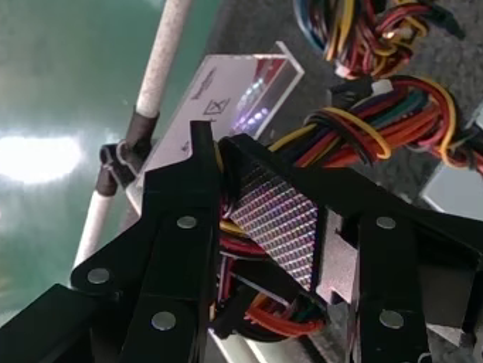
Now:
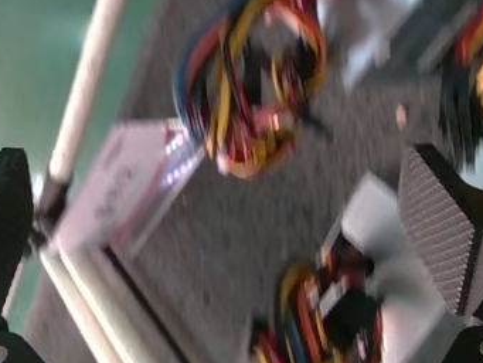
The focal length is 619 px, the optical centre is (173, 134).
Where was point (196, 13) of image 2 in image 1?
out of view
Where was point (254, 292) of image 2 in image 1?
hidden
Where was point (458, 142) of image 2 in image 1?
out of view
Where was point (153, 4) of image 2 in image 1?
out of view
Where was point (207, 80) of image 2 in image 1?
out of view
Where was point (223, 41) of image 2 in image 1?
out of view
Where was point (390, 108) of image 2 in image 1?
out of view
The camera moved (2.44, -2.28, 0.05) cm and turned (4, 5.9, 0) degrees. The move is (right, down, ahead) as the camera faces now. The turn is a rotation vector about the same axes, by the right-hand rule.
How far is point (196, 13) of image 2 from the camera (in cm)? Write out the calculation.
In image 1: out of view, so can't triangulate
Depth by eye ≈ 62.2 cm
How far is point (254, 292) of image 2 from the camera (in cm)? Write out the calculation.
In image 1: hidden, so can't triangulate
Depth by eye ≈ 57.1 cm
